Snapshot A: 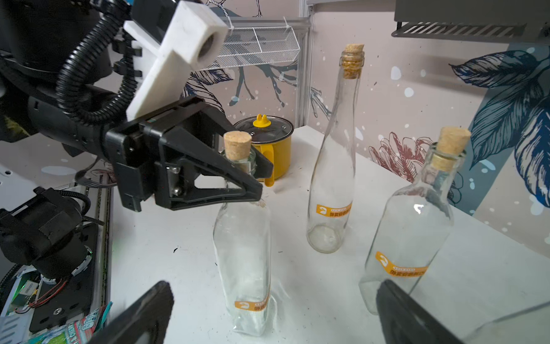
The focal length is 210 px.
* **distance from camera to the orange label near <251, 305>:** 25.1 centimetres.
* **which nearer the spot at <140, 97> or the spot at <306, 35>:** The spot at <140, 97>.
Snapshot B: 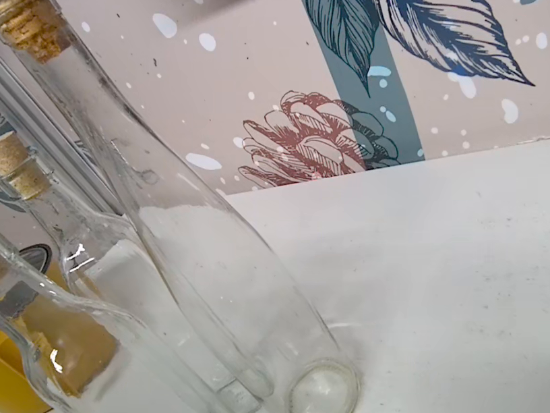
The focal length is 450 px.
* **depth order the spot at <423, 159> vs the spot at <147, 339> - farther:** The spot at <423, 159>.
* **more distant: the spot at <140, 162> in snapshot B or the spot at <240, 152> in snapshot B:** The spot at <240, 152> in snapshot B.
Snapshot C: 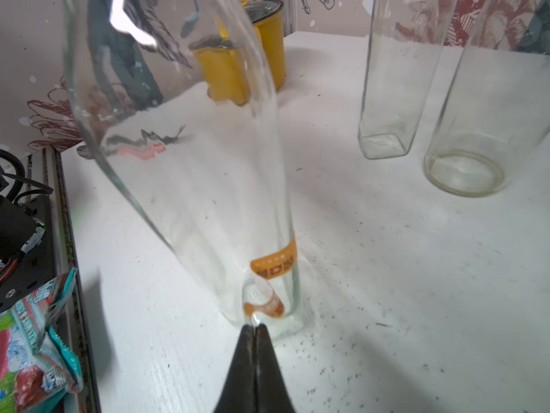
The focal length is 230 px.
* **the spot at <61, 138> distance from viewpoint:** 49.9 centimetres.
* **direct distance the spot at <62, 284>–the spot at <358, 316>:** 27.9 centimetres.
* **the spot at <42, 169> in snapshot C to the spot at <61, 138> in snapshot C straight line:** 11.2 centimetres.
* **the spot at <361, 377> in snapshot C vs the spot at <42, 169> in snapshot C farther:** The spot at <42, 169> in snapshot C.
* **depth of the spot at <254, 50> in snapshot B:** 62.1 centimetres.
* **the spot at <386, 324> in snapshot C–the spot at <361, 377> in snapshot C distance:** 4.1 centimetres.
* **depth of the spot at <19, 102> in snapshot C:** 42.7 centimetres.
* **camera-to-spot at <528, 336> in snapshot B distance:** 32.0 centimetres.
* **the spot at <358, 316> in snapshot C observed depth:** 19.5 centimetres.
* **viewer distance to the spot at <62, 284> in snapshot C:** 21.1 centimetres.
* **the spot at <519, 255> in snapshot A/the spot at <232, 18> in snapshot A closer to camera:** The spot at <519, 255> in snapshot A.
